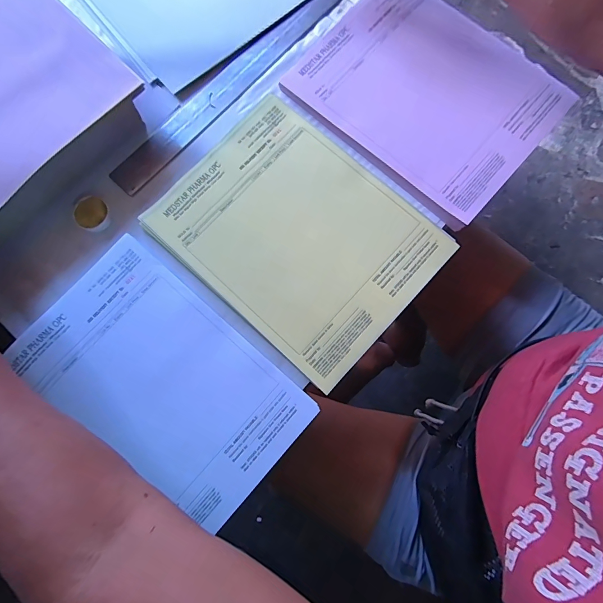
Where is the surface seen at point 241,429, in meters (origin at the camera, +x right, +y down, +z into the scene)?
(-0.060, 0.128, 0.362)

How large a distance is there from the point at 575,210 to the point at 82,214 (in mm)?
1492

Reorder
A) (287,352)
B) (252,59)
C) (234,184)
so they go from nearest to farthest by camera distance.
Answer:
(287,352) < (234,184) < (252,59)

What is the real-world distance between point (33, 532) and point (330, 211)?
0.356 meters

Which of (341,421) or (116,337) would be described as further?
(341,421)

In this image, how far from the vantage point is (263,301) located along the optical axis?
388 mm

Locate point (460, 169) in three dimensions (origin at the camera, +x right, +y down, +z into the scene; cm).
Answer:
(18.0, -14.9, 40.7)

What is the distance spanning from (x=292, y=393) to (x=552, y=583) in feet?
0.771

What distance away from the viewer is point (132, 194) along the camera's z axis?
434 millimetres

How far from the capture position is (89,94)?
401 millimetres

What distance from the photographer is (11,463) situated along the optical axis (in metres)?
0.209

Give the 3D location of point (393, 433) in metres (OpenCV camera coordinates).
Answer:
(0.126, 0.181, 0.493)

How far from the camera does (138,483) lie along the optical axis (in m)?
0.239

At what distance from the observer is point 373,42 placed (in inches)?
17.21

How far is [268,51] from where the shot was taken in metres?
0.461

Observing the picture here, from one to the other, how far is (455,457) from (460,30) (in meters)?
0.510

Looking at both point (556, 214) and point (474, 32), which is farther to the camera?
point (556, 214)

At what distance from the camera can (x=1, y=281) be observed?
1.346 ft

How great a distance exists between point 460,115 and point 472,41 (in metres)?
0.102

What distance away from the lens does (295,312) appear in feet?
1.263

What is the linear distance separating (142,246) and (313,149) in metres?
0.223

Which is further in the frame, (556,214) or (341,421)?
(556,214)

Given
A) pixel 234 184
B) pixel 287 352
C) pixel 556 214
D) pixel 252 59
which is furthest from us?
pixel 556 214
